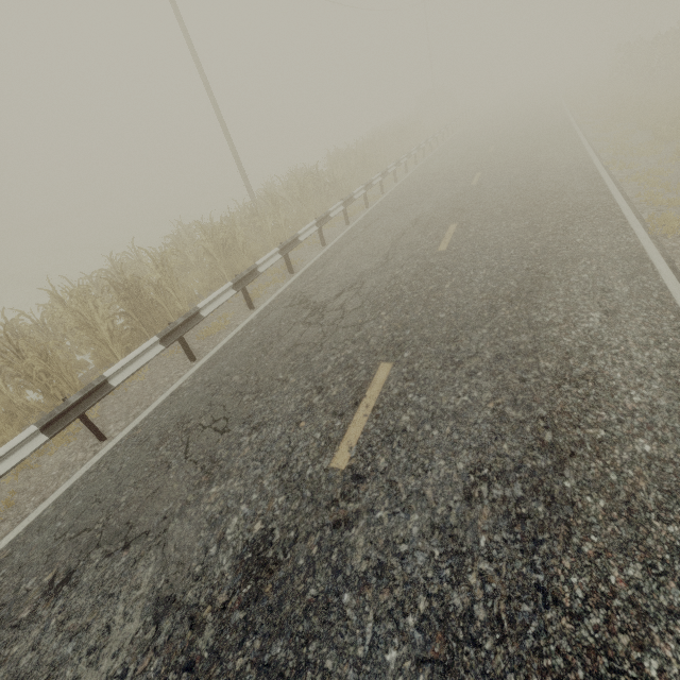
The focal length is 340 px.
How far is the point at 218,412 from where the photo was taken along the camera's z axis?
493 centimetres

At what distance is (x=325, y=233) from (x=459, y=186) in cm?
506

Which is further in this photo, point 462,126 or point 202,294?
point 462,126

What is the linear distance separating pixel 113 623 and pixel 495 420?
13.1ft

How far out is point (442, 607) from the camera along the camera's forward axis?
2.45m

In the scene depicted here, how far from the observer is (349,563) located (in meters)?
2.82

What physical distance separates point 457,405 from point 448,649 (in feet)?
7.29

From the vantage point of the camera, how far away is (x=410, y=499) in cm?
315

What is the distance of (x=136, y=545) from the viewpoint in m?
3.45

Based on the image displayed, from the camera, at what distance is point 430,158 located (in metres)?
19.1

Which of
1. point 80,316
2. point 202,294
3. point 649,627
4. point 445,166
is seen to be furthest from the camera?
point 445,166

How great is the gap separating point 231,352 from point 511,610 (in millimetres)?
5438

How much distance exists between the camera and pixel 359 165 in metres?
17.0

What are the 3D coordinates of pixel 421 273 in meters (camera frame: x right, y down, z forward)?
(1.68, -1.37, 7.02)

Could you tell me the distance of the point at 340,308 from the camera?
663cm

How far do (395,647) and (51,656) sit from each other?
9.33 ft

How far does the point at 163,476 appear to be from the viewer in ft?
13.7

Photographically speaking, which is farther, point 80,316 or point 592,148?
point 592,148

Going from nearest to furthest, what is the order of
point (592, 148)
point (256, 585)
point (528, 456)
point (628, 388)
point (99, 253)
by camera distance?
point (256, 585) → point (528, 456) → point (628, 388) → point (592, 148) → point (99, 253)

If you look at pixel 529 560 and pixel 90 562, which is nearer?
pixel 529 560

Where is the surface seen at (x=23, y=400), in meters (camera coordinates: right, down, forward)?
(-6.24, 1.18, 6.71)
